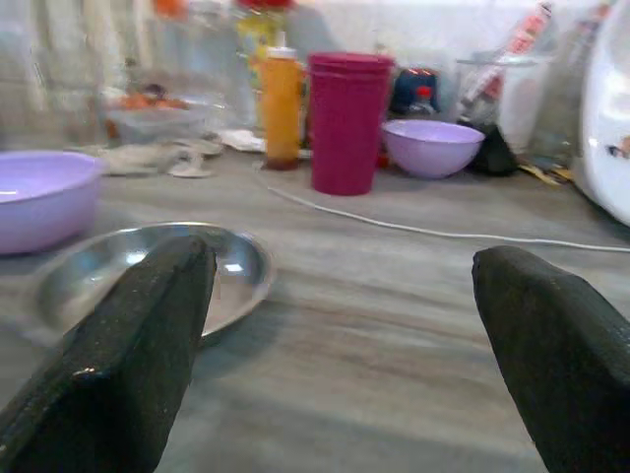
Is distance camera to the steel dish at pixel 238,280 smaller than 50 cm? (Y/N)
Y
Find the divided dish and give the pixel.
no divided dish visible
how far past the spot at 435,278 is the spot at 421,144, depth-wise
~19.3 cm
Work out how far the spot at 462,43 is from the spot at 501,122.
~15.6 cm
